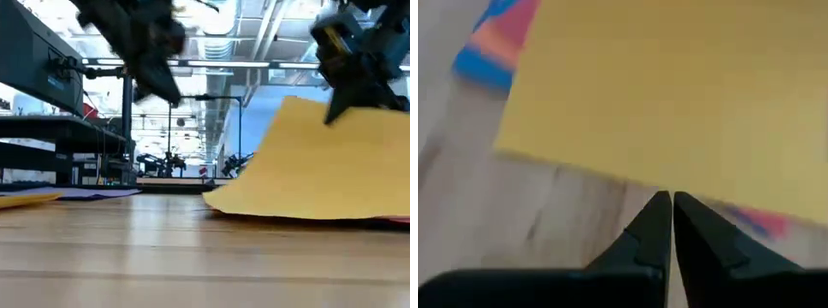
<question>how far to the blue sheet at column 480, row 69 from the fingertips
Measure in inches.</question>
<answer>That's about 8 in.</answer>
